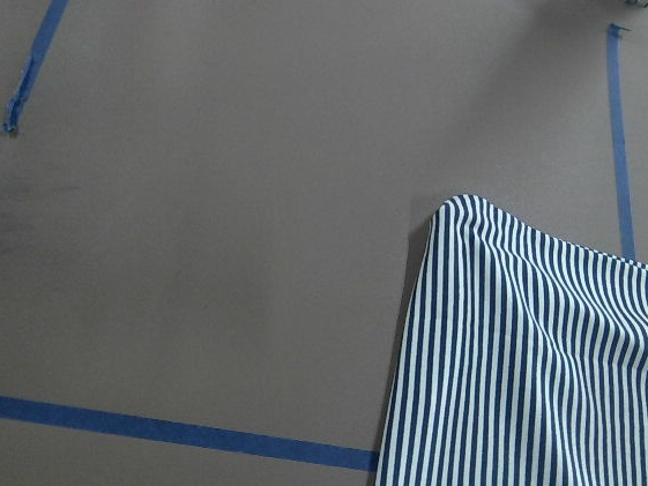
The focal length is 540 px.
If I'm looking through this camera, how far away is the surface at (x=582, y=90)?
about 39.8 centimeters
The surface at (x=252, y=369) — depth?
about 28.8 centimeters
Please identify which of the surface at (x=102, y=374) and the surface at (x=381, y=238) is nearest the camera.
the surface at (x=102, y=374)
In three-dimensional space, how far apart are the surface at (x=252, y=369) and the surface at (x=102, y=374)?
about 7.6 centimeters
What depth would a depth sensor at the camera report for the surface at (x=261, y=144)?
about 33.7 centimeters
how far away is the surface at (x=326, y=189) from the camera in this shot
about 33.4 centimeters
